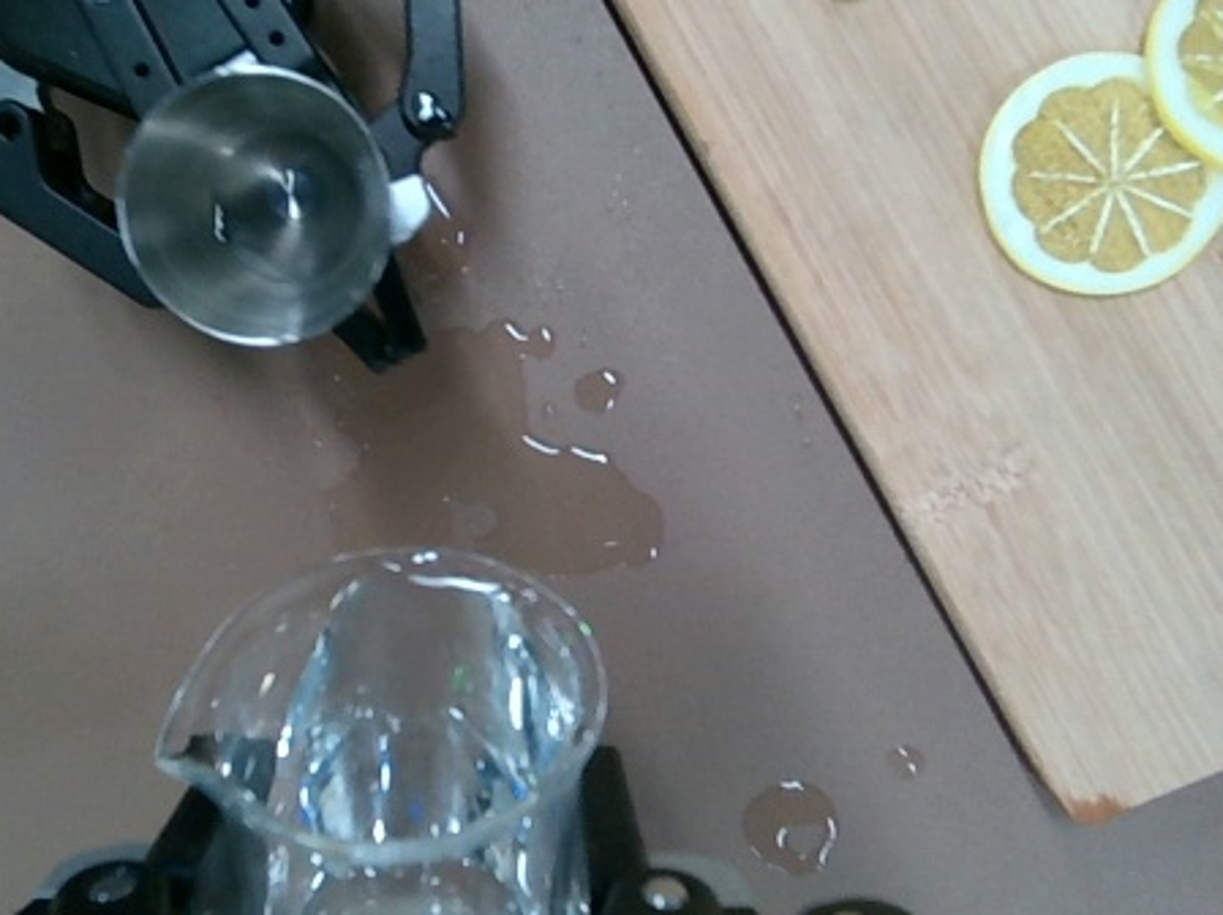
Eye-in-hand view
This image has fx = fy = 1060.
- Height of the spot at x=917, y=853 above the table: 0.0 in
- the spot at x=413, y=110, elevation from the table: 4.4 in
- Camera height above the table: 12.0 in
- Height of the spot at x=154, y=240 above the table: 5.8 in
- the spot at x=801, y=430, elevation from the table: 0.0 in
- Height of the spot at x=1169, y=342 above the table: 0.7 in
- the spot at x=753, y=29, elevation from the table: 0.7 in
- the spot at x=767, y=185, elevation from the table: 0.7 in
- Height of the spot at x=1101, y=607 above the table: 0.7 in
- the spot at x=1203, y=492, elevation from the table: 0.7 in
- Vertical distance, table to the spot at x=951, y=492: 0.7 in
